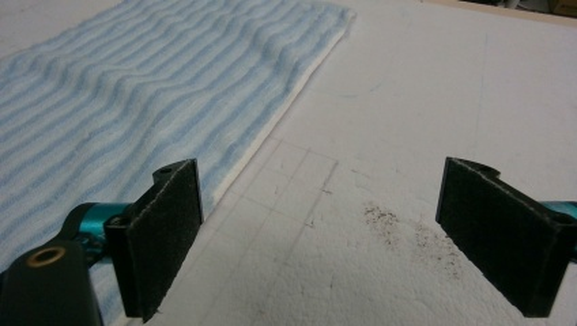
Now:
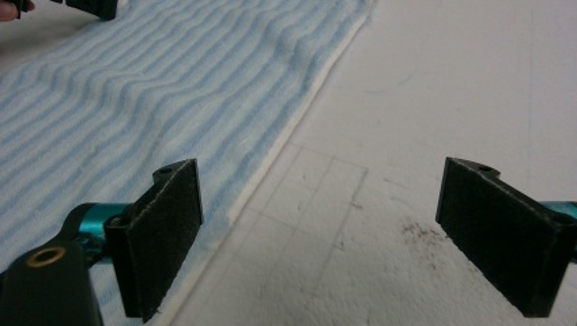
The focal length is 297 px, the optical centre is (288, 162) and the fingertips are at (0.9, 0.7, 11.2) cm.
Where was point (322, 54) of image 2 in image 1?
[304, 61]
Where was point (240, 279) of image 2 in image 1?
[220, 251]
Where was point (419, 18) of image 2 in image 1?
[391, 35]
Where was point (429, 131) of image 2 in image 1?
[393, 131]
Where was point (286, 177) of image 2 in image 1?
[266, 165]
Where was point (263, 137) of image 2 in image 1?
[247, 131]
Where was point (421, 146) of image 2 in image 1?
[385, 143]
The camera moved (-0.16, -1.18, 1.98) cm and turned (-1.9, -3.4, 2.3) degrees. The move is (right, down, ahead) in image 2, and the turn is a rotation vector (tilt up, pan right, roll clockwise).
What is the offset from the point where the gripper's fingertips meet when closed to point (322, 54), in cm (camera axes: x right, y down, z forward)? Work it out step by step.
In image 1: (304, 61)
Lens distortion: small
With the camera's turn undone = (304, 61) rotated by (1.9, 3.4, -2.3) degrees = (318, 48)
Shift in y = 48 - 54 = -6 px, too small to triangulate
Depth ~ 23.0 cm
Right of the camera = (x - centre x) * depth / focal length = (322 - 288) * 23.0 / 297 = 2.6 cm
Down from the camera = (y - centre y) * depth / focal length = (54 - 162) * 23.0 / 297 = -8.4 cm
From the fingertips = (right, down, depth) - fingertips = (2.6, -8.4, 23.0) - (0.9, 0.7, 11.2) = (1.7, -9.1, 11.8) cm
Would the fingertips close on that exact spot? no
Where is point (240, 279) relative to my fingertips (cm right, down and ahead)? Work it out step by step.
In image 1: (220, 251)
Lens distortion: small
With the camera's turn undone = (220, 251) rotated by (1.9, 3.4, -2.3) degrees = (242, 242)
Shift in y = 242 - 279 = -37 px
Pixels from centre = 242 - 162 = 80 px
Depth = (focal length * move down - pixels from centre * move ahead) / shift = (297 * (-1.18) - 80 * 1.98) / (-37) = (-350.46 - 158.4) / (-37) = -508.86 / (-37) = 13.8 cm
Right of the camera = (x - centre x) * depth / focal length = (240 - 288) * 13.8 / 297 = -2.2 cm
Down from the camera = (y - centre y) * depth / focal length = (279 - 162) * 13.8 / 297 = 5.4 cm
From the fingertips = (right, down, depth) - fingertips = (-2.2, 5.4, 13.8) - (0.9, 0.7, 11.2) = (-3.1, 4.7, 2.6) cm
Would the fingertips close on that exact spot? no
